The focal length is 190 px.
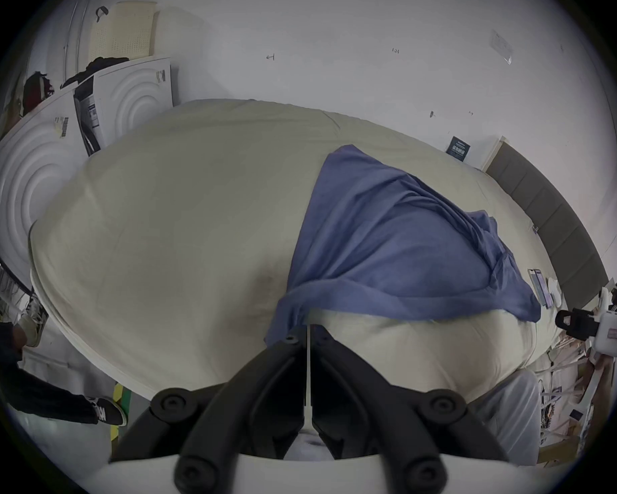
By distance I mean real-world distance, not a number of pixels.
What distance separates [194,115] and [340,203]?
2.404 feet

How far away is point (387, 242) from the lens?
26.4 cm

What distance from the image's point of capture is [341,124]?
0.661 meters

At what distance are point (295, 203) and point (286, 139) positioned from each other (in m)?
0.263

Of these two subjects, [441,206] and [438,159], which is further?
[438,159]

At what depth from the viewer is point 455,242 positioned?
0.986 feet

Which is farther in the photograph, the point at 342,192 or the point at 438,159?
the point at 438,159

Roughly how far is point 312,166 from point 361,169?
0.333 feet

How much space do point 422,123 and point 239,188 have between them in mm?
1209

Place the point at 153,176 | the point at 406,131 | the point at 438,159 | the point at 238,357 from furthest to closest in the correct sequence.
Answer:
the point at 406,131 > the point at 438,159 > the point at 153,176 > the point at 238,357

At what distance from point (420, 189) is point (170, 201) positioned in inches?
19.01

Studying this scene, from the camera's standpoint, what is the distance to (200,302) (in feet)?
0.599

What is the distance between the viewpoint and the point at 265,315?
0.620ft

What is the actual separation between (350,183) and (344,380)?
12.84 inches

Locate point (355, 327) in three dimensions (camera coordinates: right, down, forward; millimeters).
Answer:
(51, 89, 193)

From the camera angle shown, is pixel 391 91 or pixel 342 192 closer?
pixel 342 192

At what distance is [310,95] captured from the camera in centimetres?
85.3

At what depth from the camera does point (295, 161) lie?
1.237 feet

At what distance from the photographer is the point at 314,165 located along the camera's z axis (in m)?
0.378

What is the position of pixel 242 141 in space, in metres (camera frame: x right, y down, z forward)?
(-0.164, -0.260, 0.408)

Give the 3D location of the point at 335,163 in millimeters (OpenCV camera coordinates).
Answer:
(57, -178, 378)

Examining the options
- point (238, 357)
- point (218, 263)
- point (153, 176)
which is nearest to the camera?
point (238, 357)

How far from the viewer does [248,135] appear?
1.437 ft
